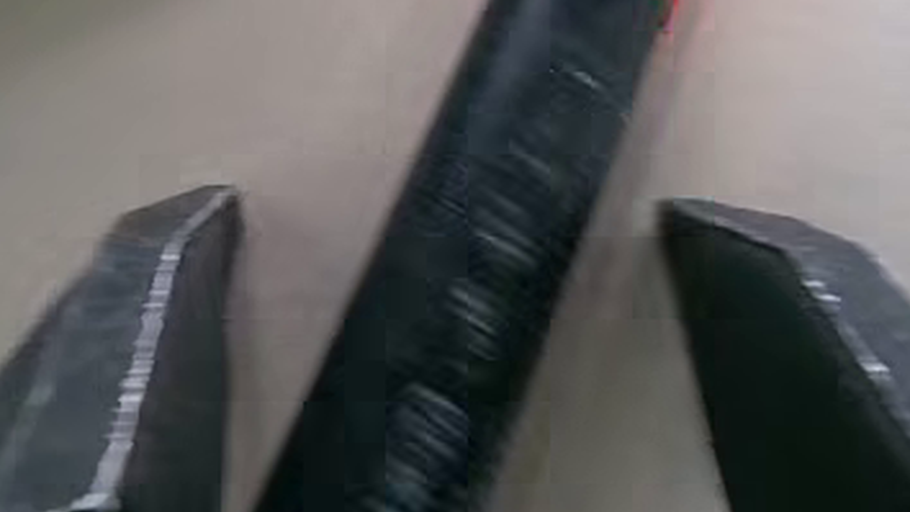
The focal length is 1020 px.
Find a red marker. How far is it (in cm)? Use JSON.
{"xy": [371, 500], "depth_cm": 8.3}
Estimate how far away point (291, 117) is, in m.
0.111
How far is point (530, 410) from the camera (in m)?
0.100
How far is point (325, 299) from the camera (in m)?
0.104
